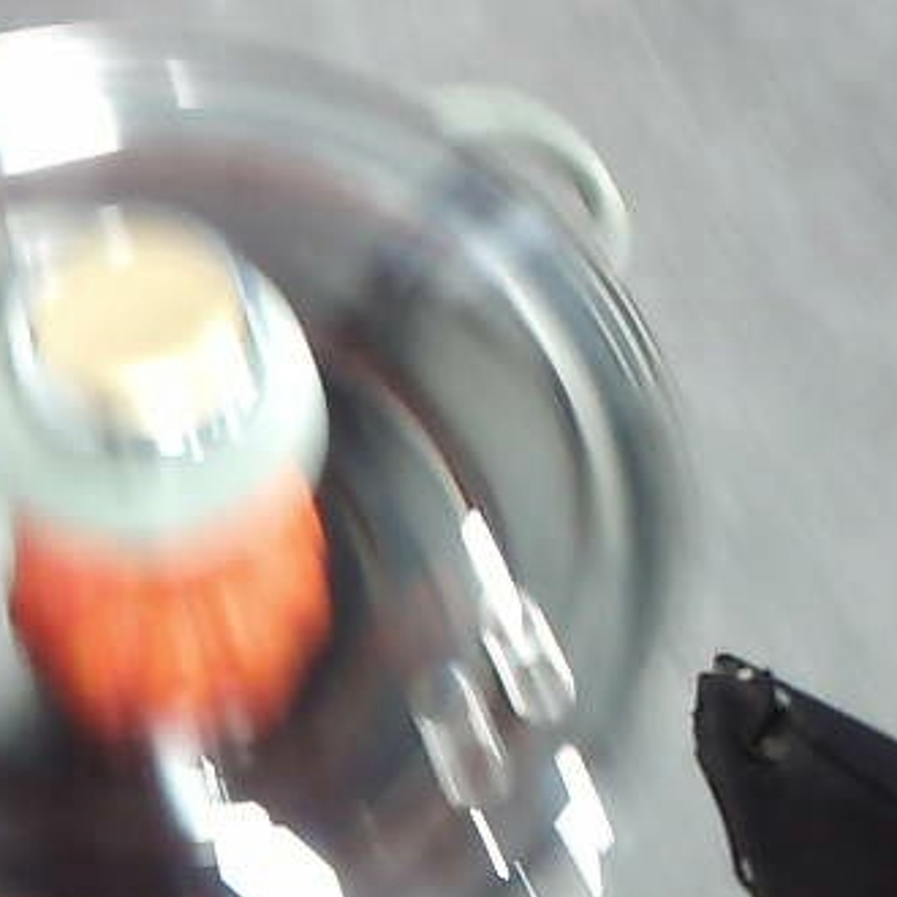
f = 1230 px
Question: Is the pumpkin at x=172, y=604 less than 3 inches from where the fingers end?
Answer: No.

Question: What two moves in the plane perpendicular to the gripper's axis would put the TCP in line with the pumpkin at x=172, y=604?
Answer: Left: 1.0 inches; down: 2.1 inches.

